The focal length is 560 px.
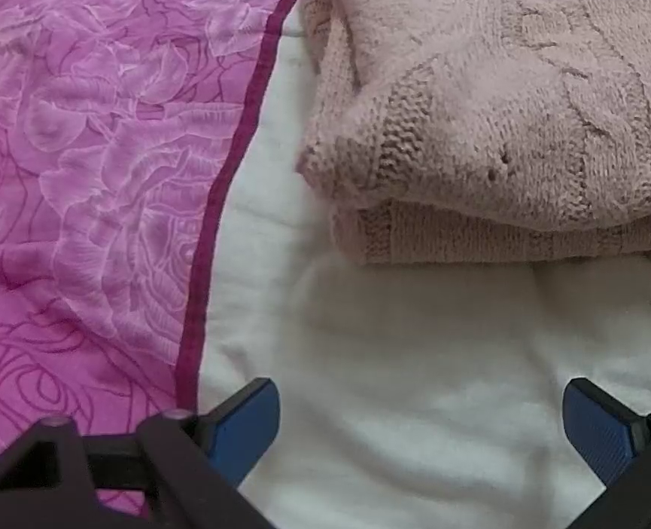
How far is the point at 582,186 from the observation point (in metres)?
0.13

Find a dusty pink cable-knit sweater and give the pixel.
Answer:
(594, 87)

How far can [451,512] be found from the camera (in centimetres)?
14.6

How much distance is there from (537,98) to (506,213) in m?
0.03

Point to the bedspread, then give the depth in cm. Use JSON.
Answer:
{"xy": [36, 126], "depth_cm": 23.2}

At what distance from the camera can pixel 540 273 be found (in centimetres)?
17.1

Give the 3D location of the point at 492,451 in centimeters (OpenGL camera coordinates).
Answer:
(4.7, -5.4, -15.1)

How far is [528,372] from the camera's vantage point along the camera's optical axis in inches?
6.23

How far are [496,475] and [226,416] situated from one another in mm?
84

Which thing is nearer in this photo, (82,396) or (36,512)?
(36,512)

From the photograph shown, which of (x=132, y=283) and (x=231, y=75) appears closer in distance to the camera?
(x=132, y=283)

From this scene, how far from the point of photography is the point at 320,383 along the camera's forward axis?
16.9 cm

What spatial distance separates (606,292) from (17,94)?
0.913ft

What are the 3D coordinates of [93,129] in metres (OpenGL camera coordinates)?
(-0.103, 0.057, -0.226)

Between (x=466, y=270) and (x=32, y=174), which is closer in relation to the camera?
(x=466, y=270)

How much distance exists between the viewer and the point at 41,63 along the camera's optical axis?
0.821 feet

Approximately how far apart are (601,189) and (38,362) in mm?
184

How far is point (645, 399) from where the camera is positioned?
0.14 m

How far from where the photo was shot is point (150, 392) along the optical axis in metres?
0.18
